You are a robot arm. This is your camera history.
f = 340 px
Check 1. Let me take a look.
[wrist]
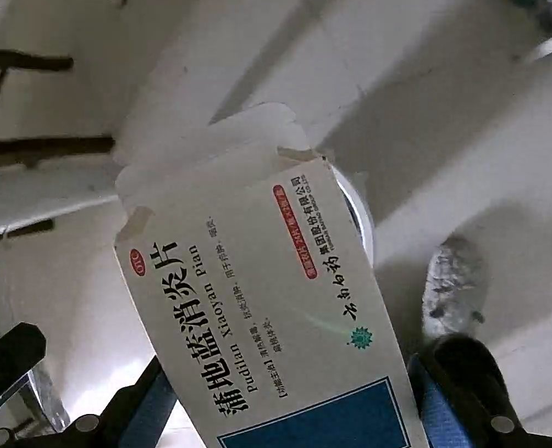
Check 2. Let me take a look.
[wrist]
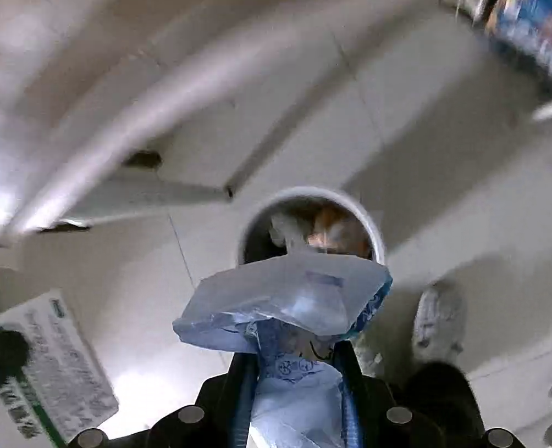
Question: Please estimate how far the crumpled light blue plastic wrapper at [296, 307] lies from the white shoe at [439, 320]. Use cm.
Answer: distance from the crumpled light blue plastic wrapper at [296, 307] to the white shoe at [439, 320] is roughly 64.2 centimetres

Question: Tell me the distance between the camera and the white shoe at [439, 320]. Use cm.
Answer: The white shoe at [439, 320] appears at a camera distance of 63.1 centimetres.

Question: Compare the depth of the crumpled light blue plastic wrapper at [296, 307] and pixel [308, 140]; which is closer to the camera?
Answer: Of the crumpled light blue plastic wrapper at [296, 307] and pixel [308, 140], the one in front from the camera's view is the crumpled light blue plastic wrapper at [296, 307].

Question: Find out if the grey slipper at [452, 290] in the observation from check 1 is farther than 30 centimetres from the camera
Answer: Yes.

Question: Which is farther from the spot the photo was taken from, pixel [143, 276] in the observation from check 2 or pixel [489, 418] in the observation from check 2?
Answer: Of pixel [143, 276] in the observation from check 2 and pixel [489, 418] in the observation from check 2, the camera is farther from pixel [143, 276] in the observation from check 2.

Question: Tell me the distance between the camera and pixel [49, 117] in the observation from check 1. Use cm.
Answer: Along the camera's viewing axis, pixel [49, 117] in the observation from check 1 is 86.6 centimetres out.

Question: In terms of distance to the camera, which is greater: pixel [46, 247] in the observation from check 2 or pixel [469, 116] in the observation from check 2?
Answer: Of pixel [46, 247] in the observation from check 2 and pixel [469, 116] in the observation from check 2, the more remote from the camera is pixel [46, 247] in the observation from check 2.

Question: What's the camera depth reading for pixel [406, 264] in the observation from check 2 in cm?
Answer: The photo places pixel [406, 264] in the observation from check 2 at a depth of 71.7 centimetres.

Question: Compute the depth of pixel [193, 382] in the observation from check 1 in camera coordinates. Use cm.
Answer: Pixel [193, 382] in the observation from check 1 sits 8.9 centimetres from the camera.

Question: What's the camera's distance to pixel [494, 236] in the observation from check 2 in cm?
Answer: The distance from the camera to pixel [494, 236] in the observation from check 2 is 64.2 centimetres.

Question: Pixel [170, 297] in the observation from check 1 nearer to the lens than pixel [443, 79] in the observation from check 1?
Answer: Yes.

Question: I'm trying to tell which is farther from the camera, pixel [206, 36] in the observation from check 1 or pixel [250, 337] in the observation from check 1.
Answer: As for pixel [206, 36] in the observation from check 1 and pixel [250, 337] in the observation from check 1, the farther away is pixel [206, 36] in the observation from check 1.

